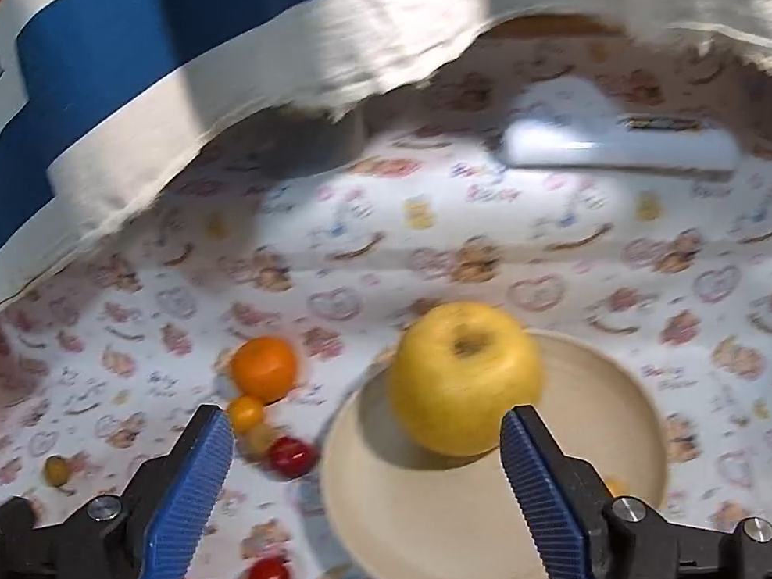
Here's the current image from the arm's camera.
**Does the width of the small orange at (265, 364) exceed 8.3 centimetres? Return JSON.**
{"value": false}

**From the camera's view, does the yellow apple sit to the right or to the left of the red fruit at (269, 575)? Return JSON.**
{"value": "right"}

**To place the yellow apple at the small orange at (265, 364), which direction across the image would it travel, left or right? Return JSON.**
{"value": "left"}

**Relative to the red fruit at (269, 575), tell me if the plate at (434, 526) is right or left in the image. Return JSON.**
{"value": "right"}

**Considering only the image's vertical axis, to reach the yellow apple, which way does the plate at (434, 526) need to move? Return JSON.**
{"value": "up"}

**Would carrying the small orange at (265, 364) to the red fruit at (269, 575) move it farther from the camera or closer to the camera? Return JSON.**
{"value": "closer"}

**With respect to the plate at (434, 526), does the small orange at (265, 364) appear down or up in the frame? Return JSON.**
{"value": "up"}

